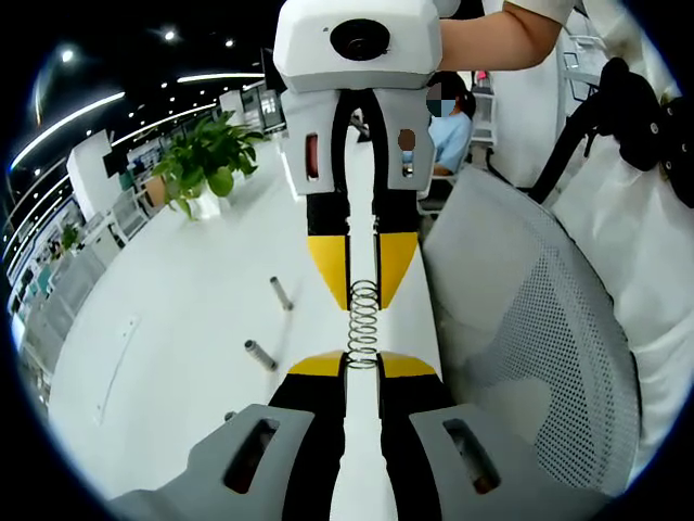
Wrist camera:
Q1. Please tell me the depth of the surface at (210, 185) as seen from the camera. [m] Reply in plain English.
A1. The depth of the surface at (210, 185) is 0.507 metres.

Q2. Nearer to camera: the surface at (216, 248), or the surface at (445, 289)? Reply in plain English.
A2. Measured from the camera, the closer of the surface at (216, 248) and the surface at (445, 289) is the surface at (445, 289).

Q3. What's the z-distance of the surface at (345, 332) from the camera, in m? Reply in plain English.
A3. Relative to the camera, the surface at (345, 332) sits at a depth of 0.278 metres.

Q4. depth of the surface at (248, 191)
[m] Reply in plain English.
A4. From where the picture was taken, the surface at (248, 191) is about 0.731 metres away.

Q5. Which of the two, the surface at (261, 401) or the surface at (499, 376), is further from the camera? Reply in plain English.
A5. Measured from the camera, the farther of the surface at (261, 401) and the surface at (499, 376) is the surface at (261, 401).

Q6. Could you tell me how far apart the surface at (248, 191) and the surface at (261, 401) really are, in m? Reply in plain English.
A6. As the crow flies, the surface at (248, 191) to the surface at (261, 401) is 0.709 metres.

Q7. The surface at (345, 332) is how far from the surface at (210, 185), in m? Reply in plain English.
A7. The distance of the surface at (210, 185) from the surface at (345, 332) is about 0.526 metres.

